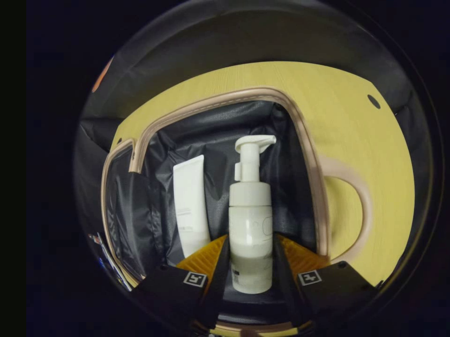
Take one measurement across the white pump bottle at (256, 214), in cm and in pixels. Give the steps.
True size ≈ 3.5 cm
Opposite edges: (228, 213), (272, 215)
Size in pixels = sqrt((272 - 228)^2 + (215 - 213)^2) = 44 px
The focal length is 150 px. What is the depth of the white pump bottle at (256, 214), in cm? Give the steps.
Depth = focal length * true size / size in pixels = 150 * 3.5 / 44 = 11.9 cm
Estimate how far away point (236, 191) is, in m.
0.12
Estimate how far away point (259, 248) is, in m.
0.11
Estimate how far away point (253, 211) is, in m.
0.12
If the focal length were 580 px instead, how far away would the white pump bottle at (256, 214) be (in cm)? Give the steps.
Depth = focal length * true size / size in pixels = 580 * 3.5 / 44 = 46.1 cm
